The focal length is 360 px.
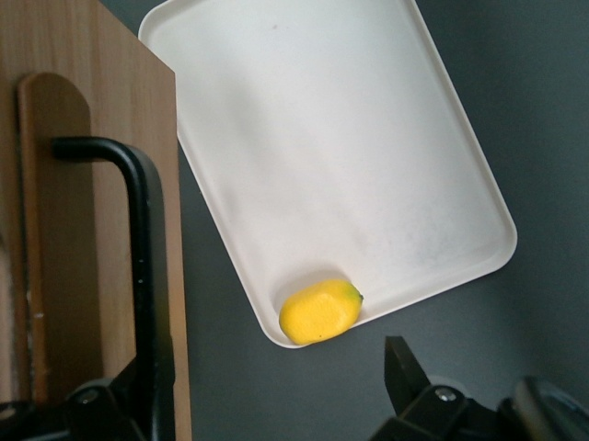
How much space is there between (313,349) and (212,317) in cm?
11.5

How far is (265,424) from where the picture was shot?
0.385m

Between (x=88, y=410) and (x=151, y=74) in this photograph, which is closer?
(x=88, y=410)

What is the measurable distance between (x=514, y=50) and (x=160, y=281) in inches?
15.08

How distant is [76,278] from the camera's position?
13.0 centimetres

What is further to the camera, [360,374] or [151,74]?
[360,374]

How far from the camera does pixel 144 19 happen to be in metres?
0.368

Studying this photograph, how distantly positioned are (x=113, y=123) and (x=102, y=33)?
0.134ft

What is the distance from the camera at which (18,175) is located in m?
0.111

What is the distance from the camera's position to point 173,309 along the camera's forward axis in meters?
0.201

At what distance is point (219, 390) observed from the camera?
0.389 meters

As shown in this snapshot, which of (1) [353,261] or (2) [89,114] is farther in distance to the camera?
(1) [353,261]

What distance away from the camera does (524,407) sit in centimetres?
8.8

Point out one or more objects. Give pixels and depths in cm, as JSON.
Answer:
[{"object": "yellow lemon", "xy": [320, 311], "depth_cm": 32.6}, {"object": "black handle", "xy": [138, 265], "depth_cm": 10.8}]

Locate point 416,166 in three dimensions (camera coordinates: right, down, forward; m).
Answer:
(0.117, -0.054, 0.352)

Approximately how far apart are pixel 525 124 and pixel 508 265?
0.452 ft

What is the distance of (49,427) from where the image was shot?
91 mm

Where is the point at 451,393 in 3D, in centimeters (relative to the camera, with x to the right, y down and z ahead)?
(4.1, 4.6, 9.4)
